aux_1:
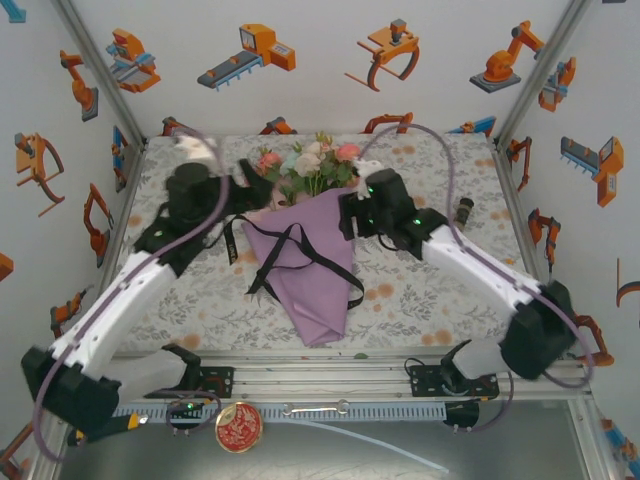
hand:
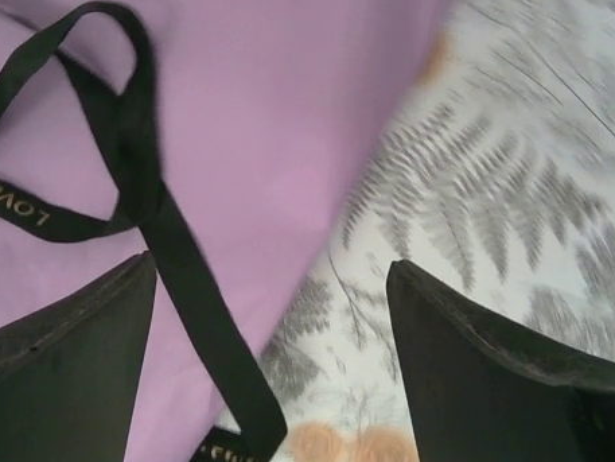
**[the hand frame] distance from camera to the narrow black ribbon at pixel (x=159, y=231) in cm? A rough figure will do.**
28

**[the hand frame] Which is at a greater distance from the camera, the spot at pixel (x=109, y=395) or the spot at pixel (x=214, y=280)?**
spot at pixel (x=214, y=280)

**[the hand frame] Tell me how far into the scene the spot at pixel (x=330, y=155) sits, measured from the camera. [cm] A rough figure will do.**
28

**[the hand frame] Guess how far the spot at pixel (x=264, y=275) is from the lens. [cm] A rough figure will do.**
28

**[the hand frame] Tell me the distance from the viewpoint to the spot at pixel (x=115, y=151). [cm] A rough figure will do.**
28

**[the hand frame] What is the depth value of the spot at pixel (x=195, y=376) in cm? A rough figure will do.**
28

